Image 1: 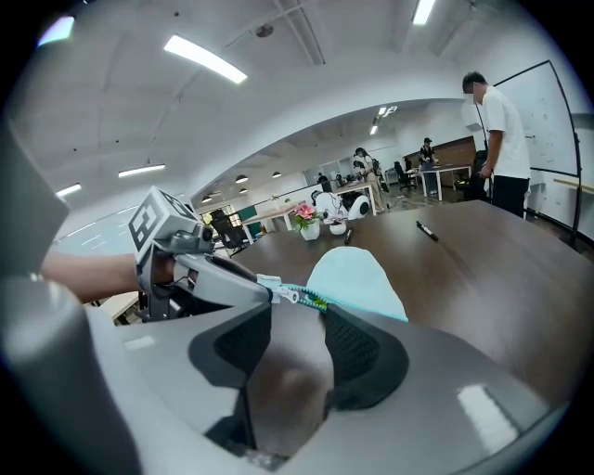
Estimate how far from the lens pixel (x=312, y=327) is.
0.199 m.
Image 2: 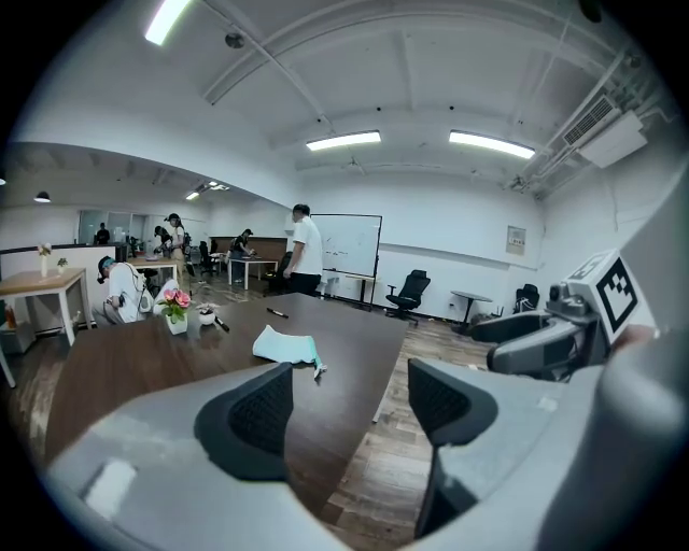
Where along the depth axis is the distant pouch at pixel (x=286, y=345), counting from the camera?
0.438 m.
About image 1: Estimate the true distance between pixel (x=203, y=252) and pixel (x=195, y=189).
5.034 m.
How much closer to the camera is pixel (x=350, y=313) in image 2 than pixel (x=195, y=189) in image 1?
2.897 m.
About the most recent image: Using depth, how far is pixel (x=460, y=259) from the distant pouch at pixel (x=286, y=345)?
3.281 m.
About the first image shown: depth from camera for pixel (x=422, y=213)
0.442 m.
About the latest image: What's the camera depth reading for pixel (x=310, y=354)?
0.420 m.
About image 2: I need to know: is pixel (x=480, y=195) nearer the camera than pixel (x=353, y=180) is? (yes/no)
Yes.
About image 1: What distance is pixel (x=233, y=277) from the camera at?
0.122 m.
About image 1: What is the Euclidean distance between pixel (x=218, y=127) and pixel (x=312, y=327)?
4.234 m.
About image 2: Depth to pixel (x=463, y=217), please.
2.592 m.
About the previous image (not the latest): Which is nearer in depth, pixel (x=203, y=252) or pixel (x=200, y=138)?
Pixel (x=203, y=252).
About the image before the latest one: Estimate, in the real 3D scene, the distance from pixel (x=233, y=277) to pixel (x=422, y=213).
0.643 m.
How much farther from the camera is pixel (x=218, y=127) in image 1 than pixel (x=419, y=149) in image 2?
0.367 m.
